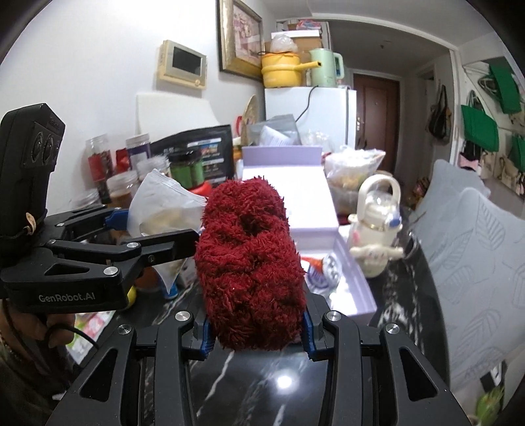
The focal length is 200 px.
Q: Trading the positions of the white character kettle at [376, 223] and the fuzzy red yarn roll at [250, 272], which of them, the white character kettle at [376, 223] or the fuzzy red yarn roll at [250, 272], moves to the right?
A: the fuzzy red yarn roll
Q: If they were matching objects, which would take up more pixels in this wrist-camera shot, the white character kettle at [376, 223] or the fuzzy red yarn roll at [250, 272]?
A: the fuzzy red yarn roll
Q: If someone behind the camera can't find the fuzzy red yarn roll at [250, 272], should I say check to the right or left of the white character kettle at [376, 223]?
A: left
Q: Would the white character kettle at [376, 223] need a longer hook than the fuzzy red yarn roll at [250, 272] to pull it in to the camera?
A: yes
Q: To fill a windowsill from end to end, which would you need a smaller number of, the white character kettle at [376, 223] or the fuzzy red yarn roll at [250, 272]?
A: the white character kettle
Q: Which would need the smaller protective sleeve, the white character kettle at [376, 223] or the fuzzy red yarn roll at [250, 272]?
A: the fuzzy red yarn roll
